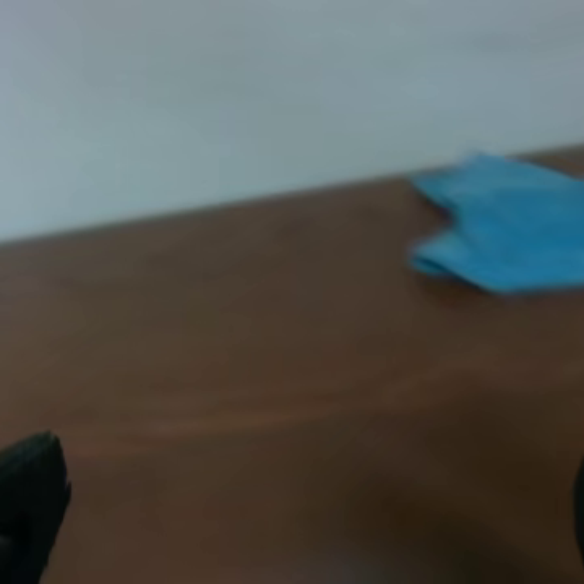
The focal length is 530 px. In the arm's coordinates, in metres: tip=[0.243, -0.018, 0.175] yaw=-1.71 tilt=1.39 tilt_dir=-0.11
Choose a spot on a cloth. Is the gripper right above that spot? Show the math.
Cloth: at (547, 232)
Spot straight below the gripper: below the picture
Offset right in the picture ~ 0.167 m
Offset up in the picture ~ 0.341 m
Picture right, in the arm's axes = (cos(yaw), sin(yaw)) = (cos(-1.71), sin(-1.71)) = (-0.139, -0.990)
Picture up, in the arm's axes = (-sin(yaw), cos(yaw)) = (0.990, -0.139)
Move = offset right * picture right + offset up * picture up = 0.167 * (-0.139, -0.990) + 0.341 * (0.990, -0.139) = (0.314, -0.213) m
Goal = tip + move = (0.243, -0.018) + (0.314, -0.213) = (0.557, -0.231) m
Length of the move = sqrt(0.314**2 + (-0.213)**2) = 0.379 m
Lined up (within 0.02 m)? 0.379 >= 0.02, so no
